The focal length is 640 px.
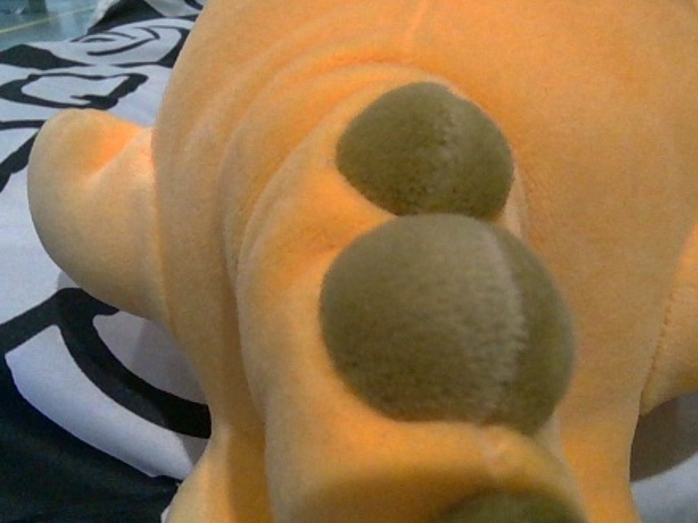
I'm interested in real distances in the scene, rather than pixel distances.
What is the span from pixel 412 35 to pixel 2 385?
137 mm

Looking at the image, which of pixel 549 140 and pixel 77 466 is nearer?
pixel 549 140

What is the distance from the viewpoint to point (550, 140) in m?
0.09

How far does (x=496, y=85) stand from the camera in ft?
0.29

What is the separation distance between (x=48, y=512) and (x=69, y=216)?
0.234ft

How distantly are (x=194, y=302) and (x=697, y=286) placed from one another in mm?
84

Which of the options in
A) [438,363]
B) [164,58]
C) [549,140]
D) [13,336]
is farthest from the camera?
[164,58]

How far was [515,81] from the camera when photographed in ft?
0.29

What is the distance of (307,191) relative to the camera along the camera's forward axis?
66mm

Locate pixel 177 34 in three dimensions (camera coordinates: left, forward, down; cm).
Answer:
(14.2, 52.9, -18.8)

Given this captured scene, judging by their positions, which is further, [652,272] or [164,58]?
[164,58]

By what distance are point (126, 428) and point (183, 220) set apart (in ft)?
0.26

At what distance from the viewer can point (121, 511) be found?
145 millimetres

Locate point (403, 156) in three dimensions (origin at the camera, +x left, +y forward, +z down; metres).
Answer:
(-0.005, 0.064, -0.010)

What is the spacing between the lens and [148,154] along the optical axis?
11.8 centimetres

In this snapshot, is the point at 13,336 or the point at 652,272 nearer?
the point at 652,272

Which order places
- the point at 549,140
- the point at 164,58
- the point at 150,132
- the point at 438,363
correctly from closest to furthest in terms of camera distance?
1. the point at 438,363
2. the point at 549,140
3. the point at 150,132
4. the point at 164,58

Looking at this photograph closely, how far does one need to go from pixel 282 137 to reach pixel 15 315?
13.2 cm

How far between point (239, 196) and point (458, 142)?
32 mm

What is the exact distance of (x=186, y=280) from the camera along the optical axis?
10.5 centimetres

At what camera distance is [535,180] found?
9.0 cm

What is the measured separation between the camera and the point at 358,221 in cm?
6.4

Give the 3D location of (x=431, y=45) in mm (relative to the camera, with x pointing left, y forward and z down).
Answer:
(-12, 90, -30)
